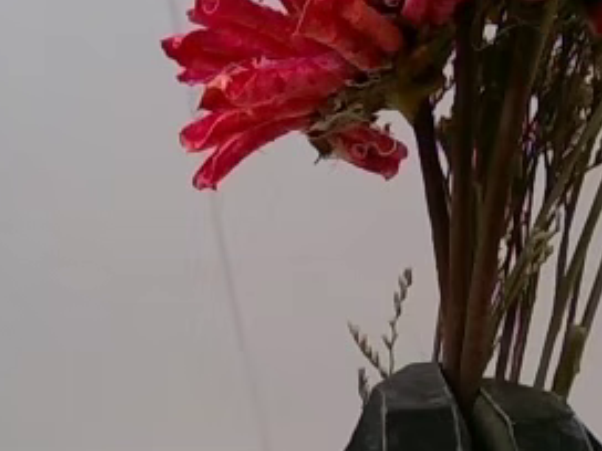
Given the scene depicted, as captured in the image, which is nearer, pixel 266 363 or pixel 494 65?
pixel 494 65

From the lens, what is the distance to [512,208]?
4.03 inches

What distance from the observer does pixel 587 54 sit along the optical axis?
0.10 m

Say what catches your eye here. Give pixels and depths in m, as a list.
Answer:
- red flower (299, 32): 0.107 m

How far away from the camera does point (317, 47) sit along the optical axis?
4.26 inches

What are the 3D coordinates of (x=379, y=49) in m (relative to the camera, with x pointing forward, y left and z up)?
(0.104, -0.009, 0.020)

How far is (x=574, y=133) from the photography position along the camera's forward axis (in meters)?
0.10

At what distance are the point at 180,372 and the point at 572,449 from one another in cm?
74.6

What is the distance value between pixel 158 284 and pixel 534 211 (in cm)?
71.0

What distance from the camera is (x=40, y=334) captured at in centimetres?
85.6

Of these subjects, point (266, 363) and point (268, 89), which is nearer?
point (268, 89)

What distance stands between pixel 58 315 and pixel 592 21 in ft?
2.63

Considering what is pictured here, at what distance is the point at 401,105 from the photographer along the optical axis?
0.11 metres

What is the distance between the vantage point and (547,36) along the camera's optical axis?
0.10 meters

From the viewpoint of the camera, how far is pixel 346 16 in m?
0.10

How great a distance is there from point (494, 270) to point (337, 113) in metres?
0.03

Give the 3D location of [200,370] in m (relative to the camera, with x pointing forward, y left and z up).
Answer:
(0.787, 0.089, -0.130)
